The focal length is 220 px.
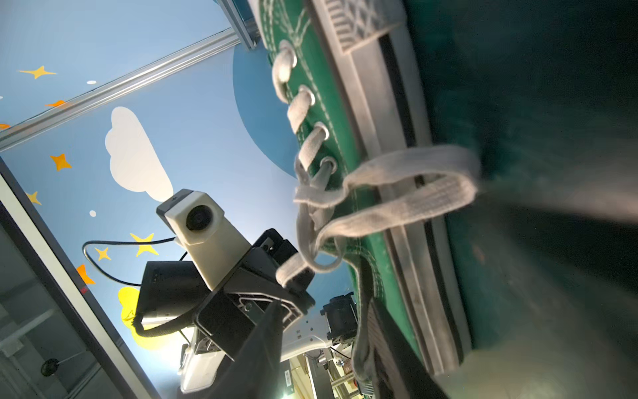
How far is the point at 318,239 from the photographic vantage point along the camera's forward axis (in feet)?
0.37

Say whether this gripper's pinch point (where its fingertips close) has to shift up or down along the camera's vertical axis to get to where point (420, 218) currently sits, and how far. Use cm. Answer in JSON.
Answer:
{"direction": "up", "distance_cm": 3.9}

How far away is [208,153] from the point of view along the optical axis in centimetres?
76.4

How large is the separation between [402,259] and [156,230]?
3.093 feet

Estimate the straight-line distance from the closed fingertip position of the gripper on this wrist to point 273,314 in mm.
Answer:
21

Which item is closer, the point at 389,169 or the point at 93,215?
the point at 389,169

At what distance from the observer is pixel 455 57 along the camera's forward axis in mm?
59

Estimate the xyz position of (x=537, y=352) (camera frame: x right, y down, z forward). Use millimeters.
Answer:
(73, 53, 76)

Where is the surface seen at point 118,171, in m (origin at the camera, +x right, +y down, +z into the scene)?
(-0.678, -0.034, 0.756)

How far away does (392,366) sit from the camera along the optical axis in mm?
66

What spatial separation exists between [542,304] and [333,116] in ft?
0.28

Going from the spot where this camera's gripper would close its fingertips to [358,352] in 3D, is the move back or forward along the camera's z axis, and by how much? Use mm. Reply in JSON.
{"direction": "forward", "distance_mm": 38}

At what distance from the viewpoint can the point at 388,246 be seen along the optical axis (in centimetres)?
9.8

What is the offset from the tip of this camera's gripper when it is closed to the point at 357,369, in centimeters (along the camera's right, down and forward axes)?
(2.3, 5.1, 3.7)

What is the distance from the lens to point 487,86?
0.05 metres

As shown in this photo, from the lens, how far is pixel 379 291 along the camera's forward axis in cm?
12.5

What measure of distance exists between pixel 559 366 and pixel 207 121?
84.8cm

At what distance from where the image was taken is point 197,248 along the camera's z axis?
183mm

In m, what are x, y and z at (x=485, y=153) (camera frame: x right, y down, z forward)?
(0.046, -0.008, 0.063)

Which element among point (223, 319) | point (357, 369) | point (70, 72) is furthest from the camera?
point (70, 72)

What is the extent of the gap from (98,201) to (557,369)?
42.80 inches

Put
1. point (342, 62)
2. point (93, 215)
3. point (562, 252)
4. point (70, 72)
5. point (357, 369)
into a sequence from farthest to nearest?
1. point (93, 215)
2. point (70, 72)
3. point (357, 369)
4. point (342, 62)
5. point (562, 252)

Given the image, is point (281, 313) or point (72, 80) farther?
point (72, 80)

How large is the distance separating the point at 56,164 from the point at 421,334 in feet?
3.65

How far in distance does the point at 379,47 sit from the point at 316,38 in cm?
2.1

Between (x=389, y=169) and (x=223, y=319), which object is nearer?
(x=389, y=169)

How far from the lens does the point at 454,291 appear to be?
108mm
